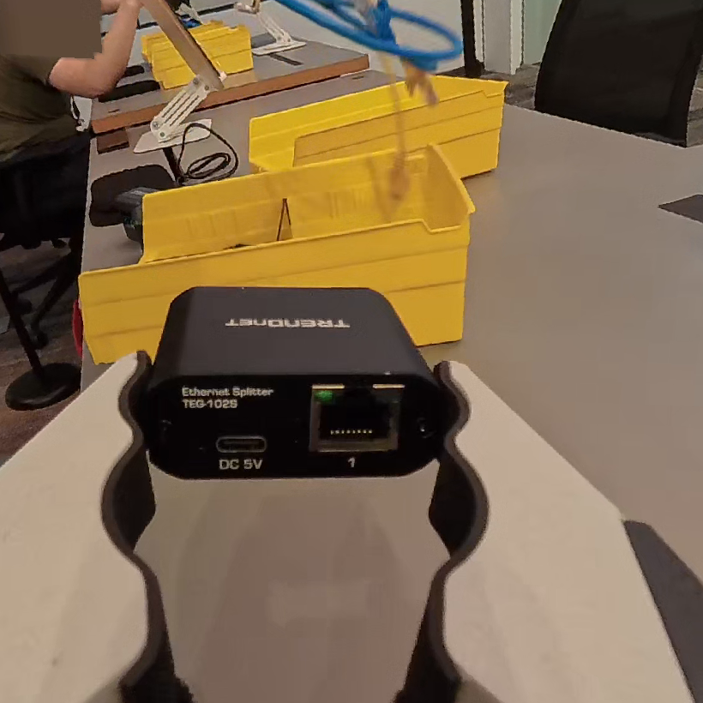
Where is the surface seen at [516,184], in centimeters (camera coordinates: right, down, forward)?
(18.8, -18.6, 87.1)

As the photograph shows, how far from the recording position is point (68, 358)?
7.392 feet

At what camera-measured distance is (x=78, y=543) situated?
80 mm

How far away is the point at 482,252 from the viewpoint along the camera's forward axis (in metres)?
0.696

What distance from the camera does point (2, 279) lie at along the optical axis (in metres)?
1.881

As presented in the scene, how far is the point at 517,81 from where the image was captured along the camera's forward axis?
5.086m

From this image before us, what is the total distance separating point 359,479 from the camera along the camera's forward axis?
39.2 cm

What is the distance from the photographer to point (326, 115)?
105.1 cm

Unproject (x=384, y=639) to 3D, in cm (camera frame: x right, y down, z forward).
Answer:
(1.3, 13.4, 30.3)

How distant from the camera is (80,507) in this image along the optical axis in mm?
87

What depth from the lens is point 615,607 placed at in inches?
3.08
